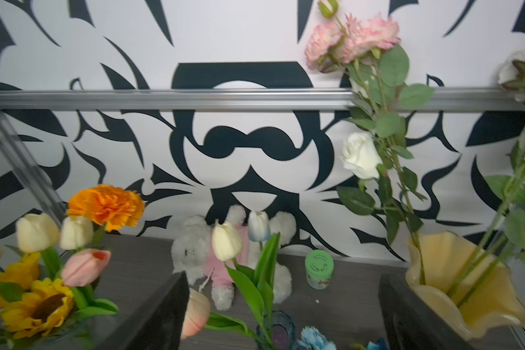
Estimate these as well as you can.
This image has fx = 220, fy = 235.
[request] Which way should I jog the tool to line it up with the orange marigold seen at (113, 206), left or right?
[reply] left
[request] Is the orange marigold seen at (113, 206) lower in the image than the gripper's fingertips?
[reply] no
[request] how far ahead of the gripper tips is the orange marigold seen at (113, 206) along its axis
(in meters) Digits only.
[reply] 0.160
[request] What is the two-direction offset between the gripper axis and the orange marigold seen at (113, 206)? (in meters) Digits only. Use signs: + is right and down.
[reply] -0.231, 0.090
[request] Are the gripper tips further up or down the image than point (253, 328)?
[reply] up
